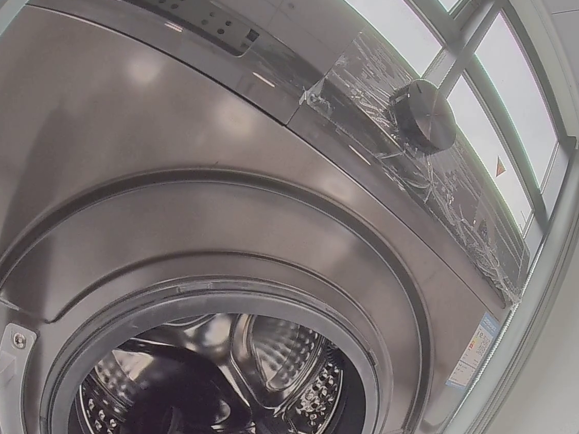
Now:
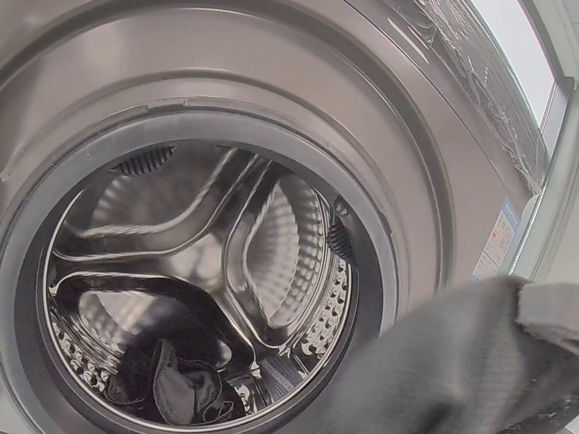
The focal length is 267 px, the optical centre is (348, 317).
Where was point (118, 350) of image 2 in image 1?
[125, 398]
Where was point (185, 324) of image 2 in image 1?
[190, 382]
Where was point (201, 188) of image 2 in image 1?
hidden
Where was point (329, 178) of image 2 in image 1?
[324, 332]
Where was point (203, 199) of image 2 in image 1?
hidden
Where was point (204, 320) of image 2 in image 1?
[208, 380]
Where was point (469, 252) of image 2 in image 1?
[445, 364]
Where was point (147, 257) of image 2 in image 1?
[161, 328]
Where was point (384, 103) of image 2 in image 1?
[377, 261]
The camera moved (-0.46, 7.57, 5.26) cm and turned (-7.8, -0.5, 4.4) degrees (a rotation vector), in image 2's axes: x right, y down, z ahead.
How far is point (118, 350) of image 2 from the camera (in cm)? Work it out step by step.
Match in image 1: (125, 398)
Lens distortion: too large to triangulate
Depth ~ 37.8 cm
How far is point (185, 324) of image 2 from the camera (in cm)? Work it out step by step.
Match in image 1: (190, 382)
Lens distortion: too large to triangulate
Depth ~ 42.6 cm
